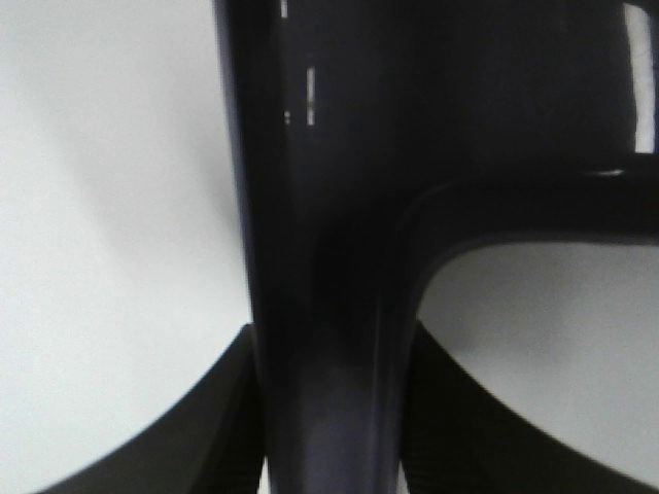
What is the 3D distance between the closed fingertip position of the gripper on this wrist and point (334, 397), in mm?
12

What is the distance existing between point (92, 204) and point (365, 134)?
0.078 metres

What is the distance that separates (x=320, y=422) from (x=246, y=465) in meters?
0.039

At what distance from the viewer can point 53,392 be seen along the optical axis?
0.606 feet

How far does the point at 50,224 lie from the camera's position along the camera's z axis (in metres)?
0.145

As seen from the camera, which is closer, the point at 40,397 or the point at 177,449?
the point at 177,449

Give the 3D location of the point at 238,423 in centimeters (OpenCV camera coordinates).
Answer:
(-1.4, 3.2, 8.2)

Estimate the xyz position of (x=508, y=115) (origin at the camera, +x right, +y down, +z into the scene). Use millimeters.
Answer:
(39, -24, 110)

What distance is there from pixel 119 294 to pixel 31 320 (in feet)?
0.125

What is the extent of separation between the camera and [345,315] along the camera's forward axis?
0.404 feet

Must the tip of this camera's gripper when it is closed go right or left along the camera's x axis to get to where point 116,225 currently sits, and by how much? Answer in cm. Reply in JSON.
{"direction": "left", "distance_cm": 5.8}

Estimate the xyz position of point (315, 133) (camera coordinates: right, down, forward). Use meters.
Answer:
(-0.003, -0.020, 0.111)

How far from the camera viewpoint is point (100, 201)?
13.8 centimetres

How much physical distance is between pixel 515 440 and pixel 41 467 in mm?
209

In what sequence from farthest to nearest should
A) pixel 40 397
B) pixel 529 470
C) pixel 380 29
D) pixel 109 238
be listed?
pixel 40 397, pixel 109 238, pixel 380 29, pixel 529 470

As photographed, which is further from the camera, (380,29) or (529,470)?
(380,29)

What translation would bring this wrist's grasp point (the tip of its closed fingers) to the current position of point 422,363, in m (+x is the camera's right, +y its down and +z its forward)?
(0.018, -0.005, -0.022)

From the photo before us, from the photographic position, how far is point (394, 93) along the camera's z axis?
0.357 feet

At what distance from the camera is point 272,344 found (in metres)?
0.130

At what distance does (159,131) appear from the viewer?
0.125 meters

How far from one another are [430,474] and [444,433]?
14 mm

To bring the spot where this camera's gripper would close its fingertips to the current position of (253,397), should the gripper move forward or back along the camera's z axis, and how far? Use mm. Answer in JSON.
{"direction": "back", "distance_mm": 24}

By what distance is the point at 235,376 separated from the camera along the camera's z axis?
0.091 meters

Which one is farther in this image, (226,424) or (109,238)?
(109,238)

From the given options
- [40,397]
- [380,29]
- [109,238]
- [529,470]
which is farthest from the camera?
[40,397]

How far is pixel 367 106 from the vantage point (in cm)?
10.9

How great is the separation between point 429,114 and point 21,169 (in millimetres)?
108
